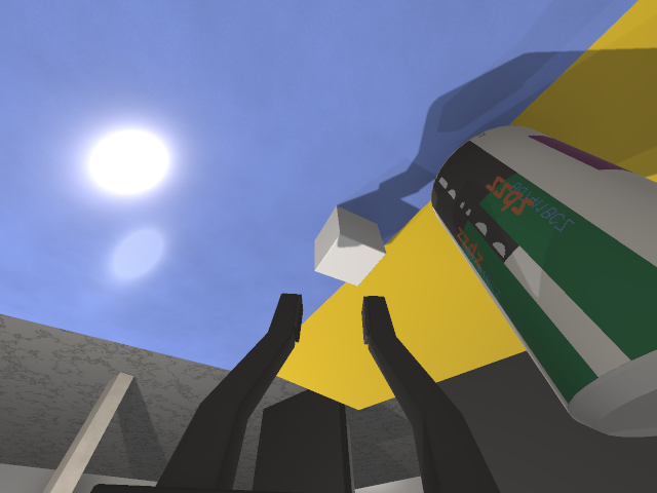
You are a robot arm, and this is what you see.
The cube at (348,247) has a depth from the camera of 145 mm.
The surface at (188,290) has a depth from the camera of 208 mm.
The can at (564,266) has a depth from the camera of 76 mm.
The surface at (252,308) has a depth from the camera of 226 mm.
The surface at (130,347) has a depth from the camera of 1339 mm.
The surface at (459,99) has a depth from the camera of 129 mm.
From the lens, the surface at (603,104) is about 133 mm away.
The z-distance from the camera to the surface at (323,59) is 116 mm.
